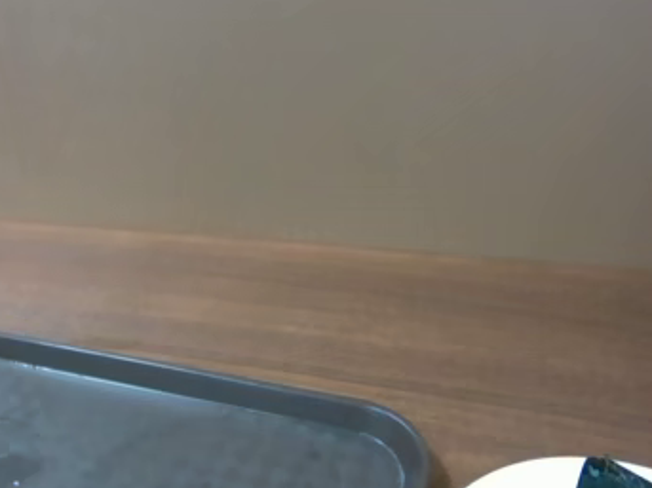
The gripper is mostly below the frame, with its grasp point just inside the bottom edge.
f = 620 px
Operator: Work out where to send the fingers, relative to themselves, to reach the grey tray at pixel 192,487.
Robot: 4.9 centimetres left, 18.7 centimetres down and 18.8 centimetres forward
